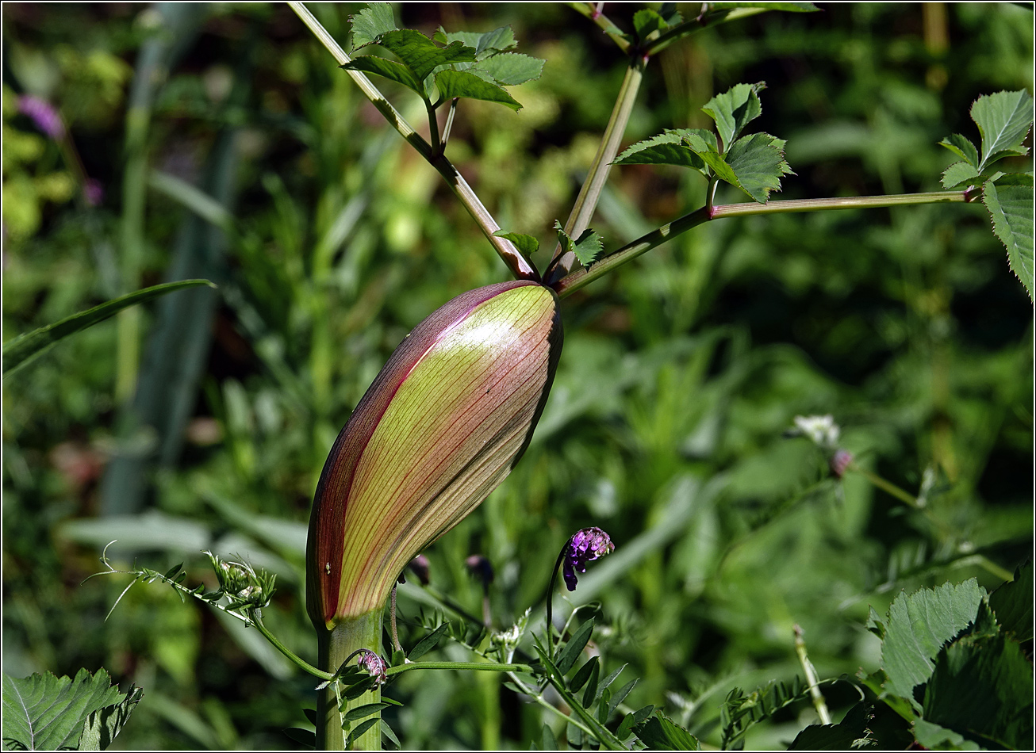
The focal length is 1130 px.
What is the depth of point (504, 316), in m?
0.340
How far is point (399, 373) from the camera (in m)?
0.339
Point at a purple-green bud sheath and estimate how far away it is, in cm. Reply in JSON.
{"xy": [428, 442], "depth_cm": 34.0}
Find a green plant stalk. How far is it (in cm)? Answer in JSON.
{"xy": [746, 209], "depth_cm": 34.3}
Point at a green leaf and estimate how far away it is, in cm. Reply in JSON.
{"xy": [924, 631], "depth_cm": 35.1}
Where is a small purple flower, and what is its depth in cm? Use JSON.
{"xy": [585, 552], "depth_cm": 36.4}
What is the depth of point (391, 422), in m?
0.339
